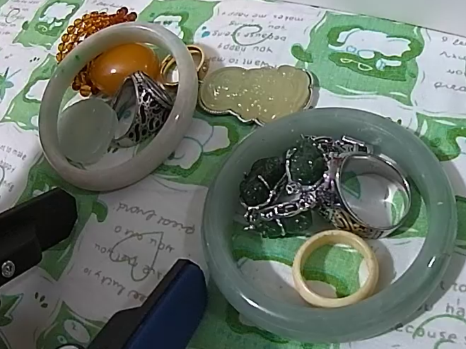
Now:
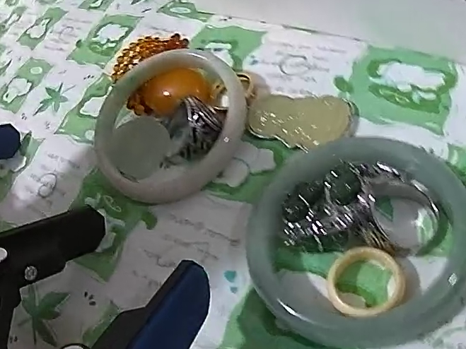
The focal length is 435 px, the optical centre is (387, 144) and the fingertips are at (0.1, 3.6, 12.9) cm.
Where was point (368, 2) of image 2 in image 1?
out of view
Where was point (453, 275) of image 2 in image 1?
[432, 259]
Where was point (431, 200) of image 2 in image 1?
[402, 175]
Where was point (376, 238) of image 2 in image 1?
[344, 219]
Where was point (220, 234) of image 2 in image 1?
[174, 221]
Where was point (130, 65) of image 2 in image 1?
[75, 42]
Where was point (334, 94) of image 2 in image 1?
[291, 64]
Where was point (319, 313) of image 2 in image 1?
[286, 305]
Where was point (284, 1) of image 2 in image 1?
out of view
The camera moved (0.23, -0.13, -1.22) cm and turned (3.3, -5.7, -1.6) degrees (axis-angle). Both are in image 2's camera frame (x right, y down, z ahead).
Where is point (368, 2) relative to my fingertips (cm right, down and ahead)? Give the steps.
Same point in image 1: out of view, so can't triangulate
Estimated depth ~ 17.7 cm
Right of the camera ~ -0.8 cm
Down from the camera ~ -6.0 cm
Offset = (right, down, depth) - fingertips = (-0.8, -6.0, 17.7) - (0.1, 3.6, 12.9) = (-0.9, -9.6, 4.8) cm
If I closed now, would that point be between the fingertips? no
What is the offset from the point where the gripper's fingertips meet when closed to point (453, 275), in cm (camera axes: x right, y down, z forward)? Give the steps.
Same point in image 1: (432, 259)
Lens distortion: too large to triangulate
Estimated depth ~ 11.5 cm
Right of the camera = (x - centre x) * depth / focal length = (453 - 387) * 11.5 / 435 = 1.7 cm
Down from the camera = (y - centre y) * depth / focal length = (275 - 144) * 11.5 / 435 = 3.5 cm
Offset = (right, down, depth) - fingertips = (1.7, 3.5, 11.5) - (0.1, 3.6, 12.9) = (1.6, -0.1, -1.4) cm
If I closed now, would that point be between the fingertips? yes
